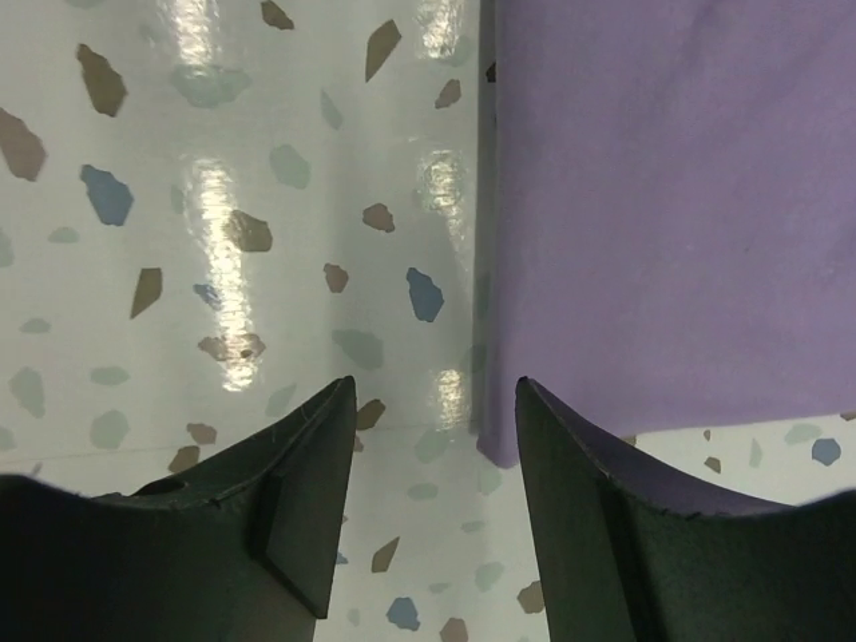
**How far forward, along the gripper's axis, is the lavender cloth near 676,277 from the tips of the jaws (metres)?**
0.056

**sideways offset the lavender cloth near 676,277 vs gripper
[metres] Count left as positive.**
-0.089

